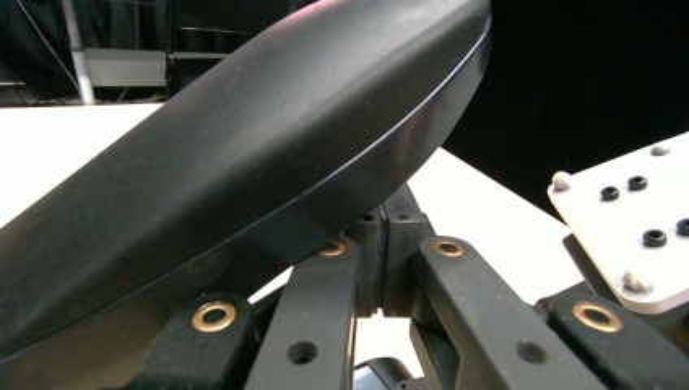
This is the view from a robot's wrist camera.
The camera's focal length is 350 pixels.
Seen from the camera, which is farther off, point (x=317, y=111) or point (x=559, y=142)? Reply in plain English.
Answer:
Farther: point (x=559, y=142)
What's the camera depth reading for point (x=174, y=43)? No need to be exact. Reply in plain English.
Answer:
Somewhere near 42 in.
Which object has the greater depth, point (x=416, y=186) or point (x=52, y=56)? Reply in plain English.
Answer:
Point (x=52, y=56) lies farther out.
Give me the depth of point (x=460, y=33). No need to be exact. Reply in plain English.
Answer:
Approximately 3 in.
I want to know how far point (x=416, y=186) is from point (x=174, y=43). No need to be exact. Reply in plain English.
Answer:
Roughly 40 in in a straight line.
